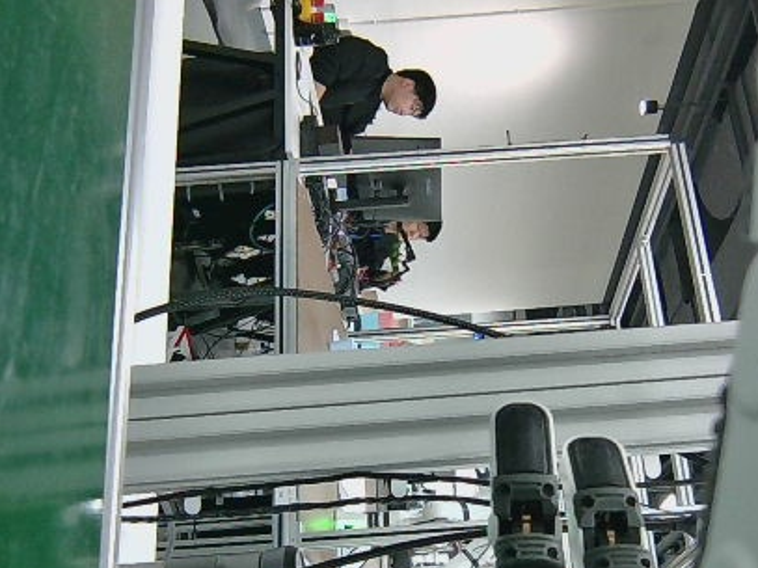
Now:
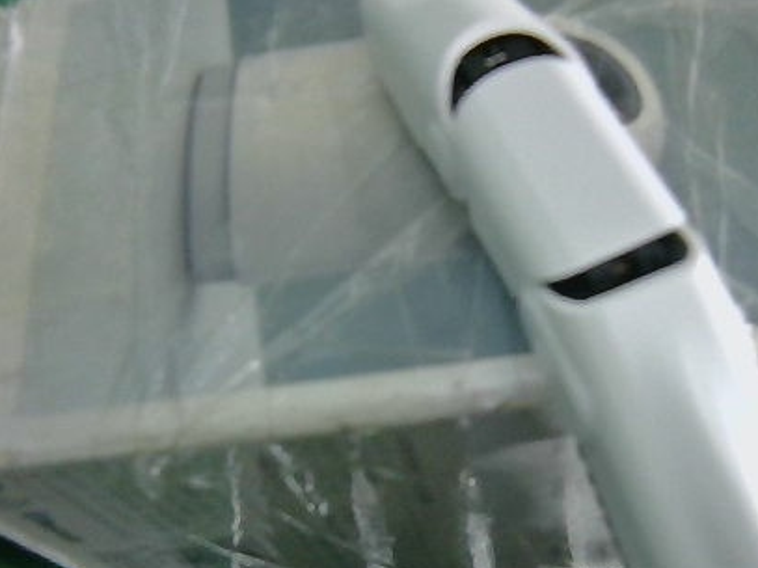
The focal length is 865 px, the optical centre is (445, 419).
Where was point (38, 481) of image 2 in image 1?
out of view
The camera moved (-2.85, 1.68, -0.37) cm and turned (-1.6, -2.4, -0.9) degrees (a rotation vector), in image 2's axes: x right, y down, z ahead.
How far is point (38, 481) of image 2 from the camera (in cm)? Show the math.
In image 1: out of view, so can't triangulate
Depth ≈ 9.3 cm
